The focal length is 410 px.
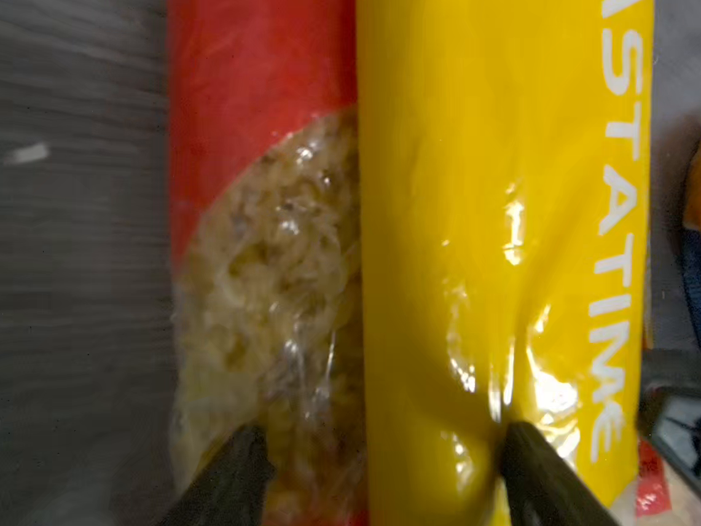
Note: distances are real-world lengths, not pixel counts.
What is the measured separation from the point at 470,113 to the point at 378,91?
18mm

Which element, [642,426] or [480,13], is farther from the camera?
[642,426]

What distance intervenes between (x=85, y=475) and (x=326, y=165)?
8.6cm

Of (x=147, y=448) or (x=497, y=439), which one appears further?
(x=147, y=448)

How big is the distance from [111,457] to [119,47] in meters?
0.090

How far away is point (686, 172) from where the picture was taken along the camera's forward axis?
13.56 inches

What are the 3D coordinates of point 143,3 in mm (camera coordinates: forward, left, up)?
(97, 50, 59)

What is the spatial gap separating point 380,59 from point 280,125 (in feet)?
0.080

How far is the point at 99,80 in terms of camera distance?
0.094 m

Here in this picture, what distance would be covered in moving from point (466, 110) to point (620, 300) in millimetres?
59

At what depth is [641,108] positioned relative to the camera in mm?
93

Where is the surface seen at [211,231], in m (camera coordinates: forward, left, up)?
(0.087, 0.028, 0.007)

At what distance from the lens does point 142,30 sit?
9.8 cm

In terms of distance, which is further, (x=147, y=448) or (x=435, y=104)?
(x=147, y=448)

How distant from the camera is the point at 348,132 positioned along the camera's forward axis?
3.45 inches

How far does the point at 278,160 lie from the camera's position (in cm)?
8.6

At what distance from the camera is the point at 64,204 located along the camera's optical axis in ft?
0.309

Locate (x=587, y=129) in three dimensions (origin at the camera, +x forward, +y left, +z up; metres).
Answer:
(0.085, -0.052, 0.028)

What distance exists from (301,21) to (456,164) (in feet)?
0.147

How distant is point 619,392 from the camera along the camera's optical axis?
9.9 centimetres

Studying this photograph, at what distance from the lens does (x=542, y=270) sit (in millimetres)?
84
